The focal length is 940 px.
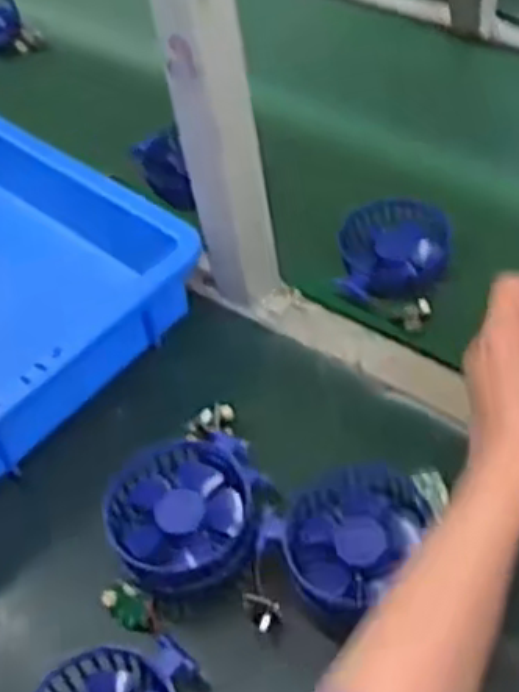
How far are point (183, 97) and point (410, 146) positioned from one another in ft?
1.169

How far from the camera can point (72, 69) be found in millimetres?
1039

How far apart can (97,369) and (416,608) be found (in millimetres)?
319

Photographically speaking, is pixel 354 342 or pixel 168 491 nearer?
pixel 168 491

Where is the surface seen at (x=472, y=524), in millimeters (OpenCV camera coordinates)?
(109, 90, 487)

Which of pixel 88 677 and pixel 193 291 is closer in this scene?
pixel 88 677

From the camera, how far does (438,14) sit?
3.266 feet

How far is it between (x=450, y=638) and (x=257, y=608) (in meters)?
0.156

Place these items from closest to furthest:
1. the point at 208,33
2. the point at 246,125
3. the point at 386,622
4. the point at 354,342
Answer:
the point at 386,622, the point at 208,33, the point at 246,125, the point at 354,342

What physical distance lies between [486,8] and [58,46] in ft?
1.584

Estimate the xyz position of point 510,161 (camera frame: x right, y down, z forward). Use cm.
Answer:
(24.1, -17.6, 88.4)

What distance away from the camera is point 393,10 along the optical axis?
1028 mm

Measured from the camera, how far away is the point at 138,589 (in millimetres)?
614

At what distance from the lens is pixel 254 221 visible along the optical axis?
2.299 ft

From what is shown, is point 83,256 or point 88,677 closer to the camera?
point 88,677

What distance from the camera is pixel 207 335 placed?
77.1 centimetres

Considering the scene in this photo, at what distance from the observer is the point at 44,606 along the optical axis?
26.42 inches

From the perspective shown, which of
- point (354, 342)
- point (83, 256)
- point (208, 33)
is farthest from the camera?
point (83, 256)

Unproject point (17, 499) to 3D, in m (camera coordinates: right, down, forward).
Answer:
(-0.169, 0.106, 0.687)

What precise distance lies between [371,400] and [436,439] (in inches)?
2.10

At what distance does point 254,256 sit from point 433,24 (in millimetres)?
448

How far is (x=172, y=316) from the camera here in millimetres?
739

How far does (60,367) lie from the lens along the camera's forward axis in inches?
26.04
